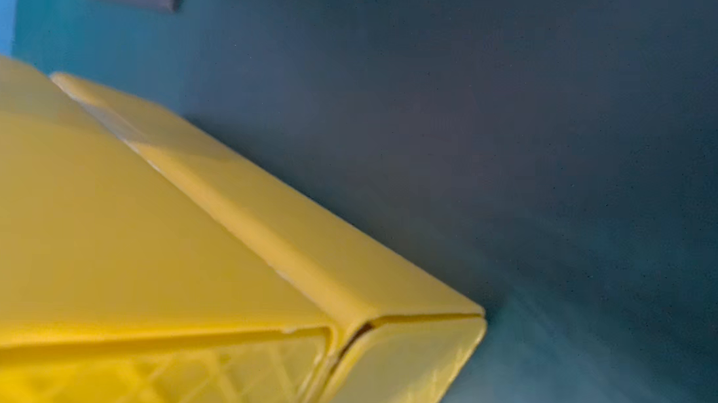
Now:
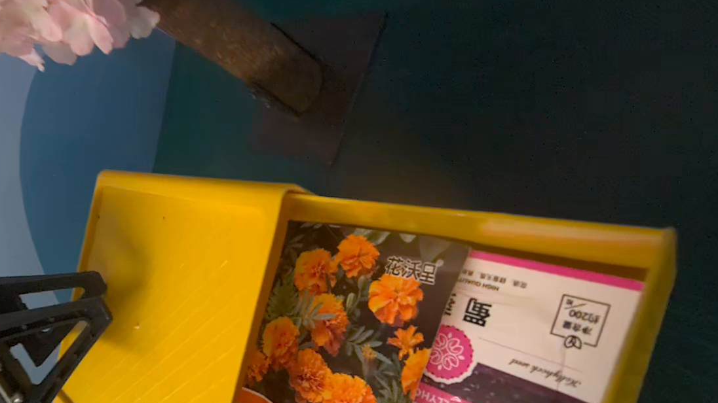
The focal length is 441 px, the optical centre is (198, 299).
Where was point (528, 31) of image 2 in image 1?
out of view
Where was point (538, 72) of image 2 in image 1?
out of view
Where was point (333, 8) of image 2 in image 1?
out of view
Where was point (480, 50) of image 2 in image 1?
out of view
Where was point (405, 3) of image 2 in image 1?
out of view
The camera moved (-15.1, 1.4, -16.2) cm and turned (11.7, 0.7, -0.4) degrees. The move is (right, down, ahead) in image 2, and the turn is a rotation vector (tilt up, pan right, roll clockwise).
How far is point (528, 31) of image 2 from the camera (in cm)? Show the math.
In image 1: out of view, so can't triangulate
Depth by eye ≈ 33.1 cm
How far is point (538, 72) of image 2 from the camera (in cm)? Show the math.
In image 1: out of view, so can't triangulate
Depth by eye ≈ 32.2 cm
